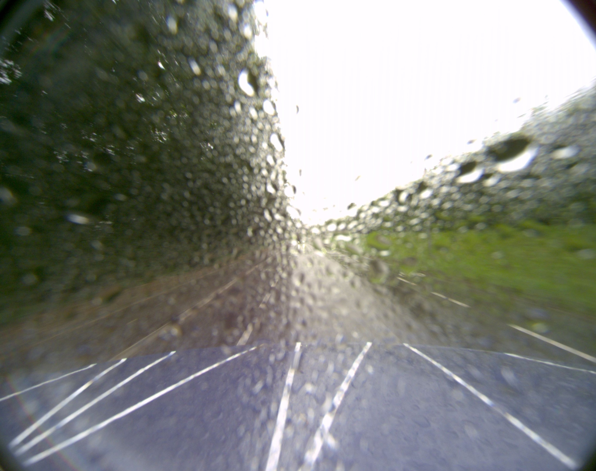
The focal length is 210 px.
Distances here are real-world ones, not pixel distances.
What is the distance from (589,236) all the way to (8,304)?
12.8m

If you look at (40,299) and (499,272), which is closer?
(40,299)

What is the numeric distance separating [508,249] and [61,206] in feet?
37.7

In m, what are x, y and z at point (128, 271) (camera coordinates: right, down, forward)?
(-4.83, 0.96, 5.92)

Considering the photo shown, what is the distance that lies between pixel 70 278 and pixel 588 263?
1125 cm

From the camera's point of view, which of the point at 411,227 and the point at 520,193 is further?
the point at 411,227

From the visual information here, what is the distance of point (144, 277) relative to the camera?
6.93 metres

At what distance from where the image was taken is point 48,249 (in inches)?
158

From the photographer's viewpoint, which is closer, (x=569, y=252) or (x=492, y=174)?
(x=569, y=252)

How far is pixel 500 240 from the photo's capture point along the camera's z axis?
301 inches

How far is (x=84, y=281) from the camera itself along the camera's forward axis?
4.40m

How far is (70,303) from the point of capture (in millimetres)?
4550

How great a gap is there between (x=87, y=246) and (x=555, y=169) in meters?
12.9

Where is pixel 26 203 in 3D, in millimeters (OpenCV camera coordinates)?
(-5013, -627, 3853)

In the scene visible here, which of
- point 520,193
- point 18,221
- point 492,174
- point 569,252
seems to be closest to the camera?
point 18,221

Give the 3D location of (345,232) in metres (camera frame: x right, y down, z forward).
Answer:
(8.26, -0.91, 36.87)

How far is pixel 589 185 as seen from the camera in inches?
226

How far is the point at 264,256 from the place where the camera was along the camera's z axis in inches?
704

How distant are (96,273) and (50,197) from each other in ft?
7.18

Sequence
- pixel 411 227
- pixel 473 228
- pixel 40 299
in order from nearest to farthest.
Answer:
1. pixel 40 299
2. pixel 473 228
3. pixel 411 227

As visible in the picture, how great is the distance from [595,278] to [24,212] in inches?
422

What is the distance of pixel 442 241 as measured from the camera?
1016 cm

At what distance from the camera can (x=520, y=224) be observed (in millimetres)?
8075
